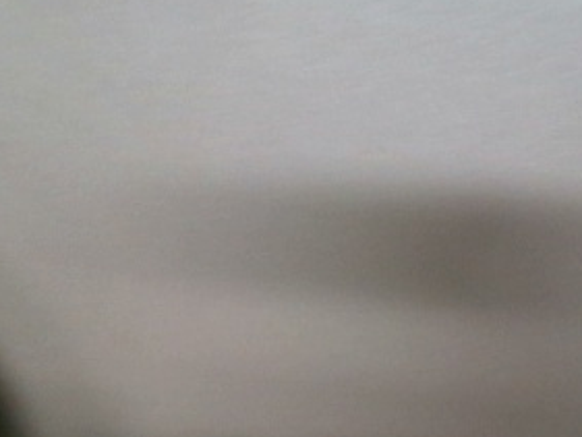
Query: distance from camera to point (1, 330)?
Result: approx. 25.6 cm
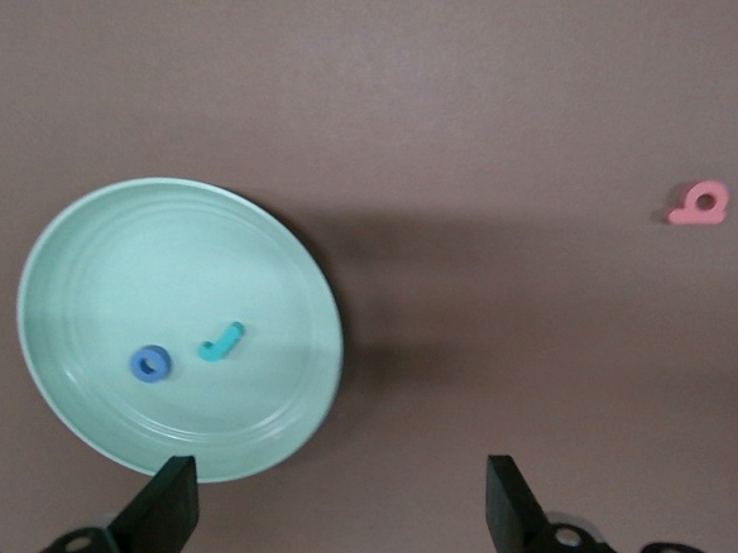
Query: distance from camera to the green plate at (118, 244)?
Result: approx. 30.3 cm
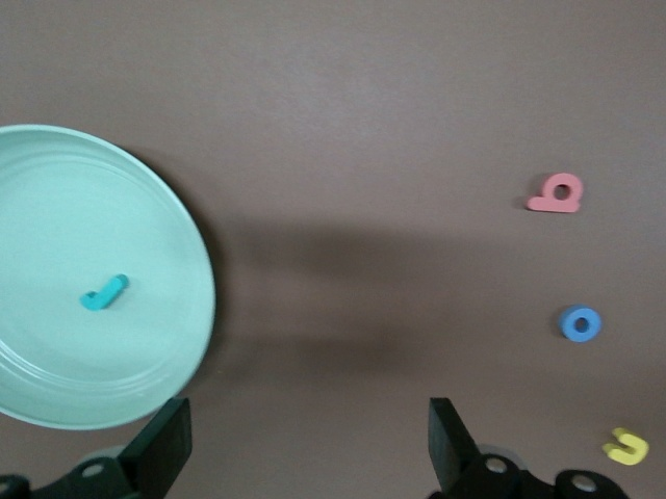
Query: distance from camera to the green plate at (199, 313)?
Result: approx. 25.9 cm
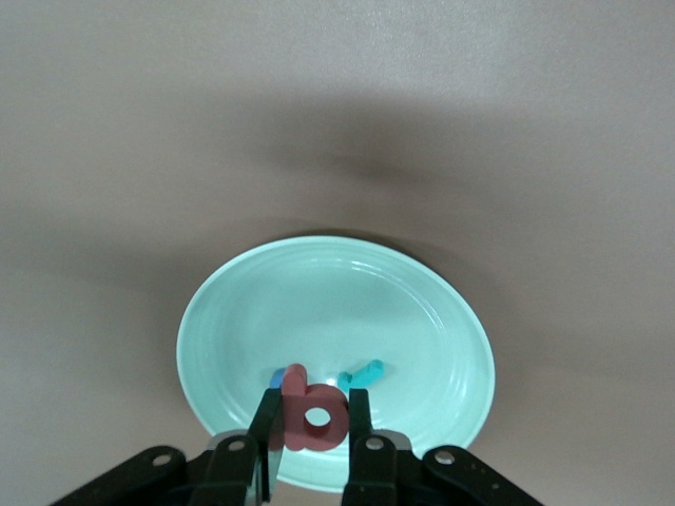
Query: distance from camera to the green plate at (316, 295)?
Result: approx. 25.2 cm
